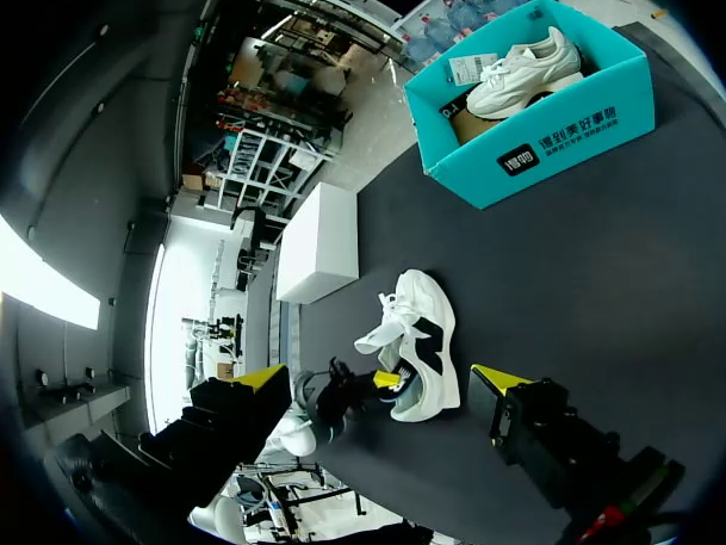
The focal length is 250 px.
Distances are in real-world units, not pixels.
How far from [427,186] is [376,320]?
35.4 centimetres

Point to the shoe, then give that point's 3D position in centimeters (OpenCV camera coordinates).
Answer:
(421, 344), at (9.6, 11.9, 39.5)

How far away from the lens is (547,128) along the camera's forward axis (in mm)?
217

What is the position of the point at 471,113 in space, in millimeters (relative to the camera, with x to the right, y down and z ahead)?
(223, -340, 418)

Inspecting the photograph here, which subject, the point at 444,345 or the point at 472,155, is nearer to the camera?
the point at 472,155

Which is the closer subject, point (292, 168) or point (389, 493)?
point (389, 493)

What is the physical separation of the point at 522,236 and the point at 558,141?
0.558 ft

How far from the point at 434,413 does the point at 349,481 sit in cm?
51.1

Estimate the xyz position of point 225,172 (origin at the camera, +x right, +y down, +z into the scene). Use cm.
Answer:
(-225.4, -162.7, 341.6)

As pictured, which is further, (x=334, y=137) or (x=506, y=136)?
(x=334, y=137)

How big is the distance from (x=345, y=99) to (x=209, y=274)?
3.90 metres

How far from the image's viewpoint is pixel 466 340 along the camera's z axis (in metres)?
0.40

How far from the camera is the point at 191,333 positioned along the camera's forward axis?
1.41 m

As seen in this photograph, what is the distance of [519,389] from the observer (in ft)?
0.21

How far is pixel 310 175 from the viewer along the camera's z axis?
156.18 inches

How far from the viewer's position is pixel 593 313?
229mm

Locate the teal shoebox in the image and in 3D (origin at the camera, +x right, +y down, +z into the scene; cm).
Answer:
(541, 141), at (23.8, -18.2, 24.1)

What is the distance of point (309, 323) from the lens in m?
0.99

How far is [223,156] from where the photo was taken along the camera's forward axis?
3.06m
